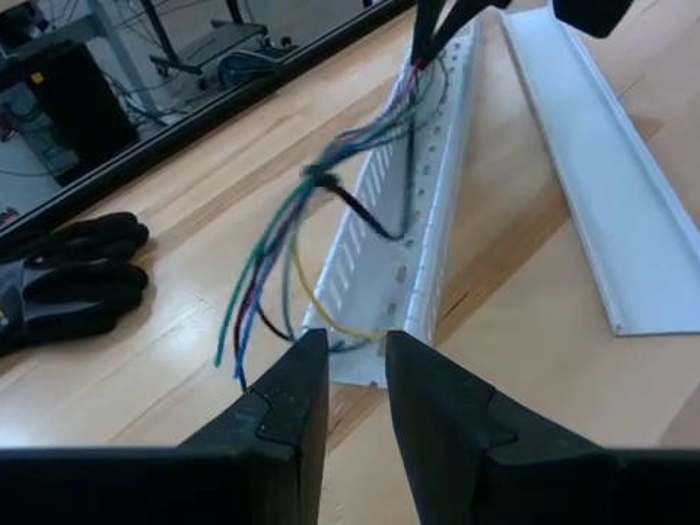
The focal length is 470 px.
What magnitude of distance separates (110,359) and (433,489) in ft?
0.90

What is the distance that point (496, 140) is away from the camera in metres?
0.36

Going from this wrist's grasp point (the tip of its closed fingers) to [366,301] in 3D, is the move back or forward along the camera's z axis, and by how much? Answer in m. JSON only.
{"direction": "forward", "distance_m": 0.155}

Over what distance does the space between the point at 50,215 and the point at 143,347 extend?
0.635ft

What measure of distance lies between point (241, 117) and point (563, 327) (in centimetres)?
37.0

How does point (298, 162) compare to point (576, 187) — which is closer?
point (576, 187)

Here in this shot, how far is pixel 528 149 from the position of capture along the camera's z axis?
342 mm

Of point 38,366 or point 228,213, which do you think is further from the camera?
point 228,213

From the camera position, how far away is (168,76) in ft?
10.18

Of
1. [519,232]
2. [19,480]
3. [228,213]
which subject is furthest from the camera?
[228,213]

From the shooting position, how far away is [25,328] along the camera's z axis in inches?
11.92

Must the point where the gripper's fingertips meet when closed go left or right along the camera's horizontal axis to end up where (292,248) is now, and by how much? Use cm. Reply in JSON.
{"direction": "left", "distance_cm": 4.1}

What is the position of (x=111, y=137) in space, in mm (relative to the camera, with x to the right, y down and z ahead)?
(-1305, -683, 2486)

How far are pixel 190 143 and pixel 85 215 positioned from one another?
123 millimetres

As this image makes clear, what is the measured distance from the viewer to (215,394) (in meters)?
0.26

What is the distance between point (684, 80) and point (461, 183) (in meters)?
0.18

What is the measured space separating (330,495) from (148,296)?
195mm

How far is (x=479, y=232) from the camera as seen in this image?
298 millimetres

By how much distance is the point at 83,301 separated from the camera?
0.987 ft

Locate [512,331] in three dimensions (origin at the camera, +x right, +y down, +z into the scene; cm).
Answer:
(8.2, 3.5, 24.6)

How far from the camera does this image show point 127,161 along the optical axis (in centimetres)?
43.5

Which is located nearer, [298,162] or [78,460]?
[78,460]

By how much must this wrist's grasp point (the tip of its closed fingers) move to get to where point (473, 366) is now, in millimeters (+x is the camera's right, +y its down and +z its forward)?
(59, 31, 128)

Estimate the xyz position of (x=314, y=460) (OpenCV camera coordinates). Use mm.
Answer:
(-5, 28, 66)

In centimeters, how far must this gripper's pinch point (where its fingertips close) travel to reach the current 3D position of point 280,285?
20.1

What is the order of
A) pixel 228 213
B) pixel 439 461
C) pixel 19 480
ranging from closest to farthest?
pixel 19 480, pixel 439 461, pixel 228 213

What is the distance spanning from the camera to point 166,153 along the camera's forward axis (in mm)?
453
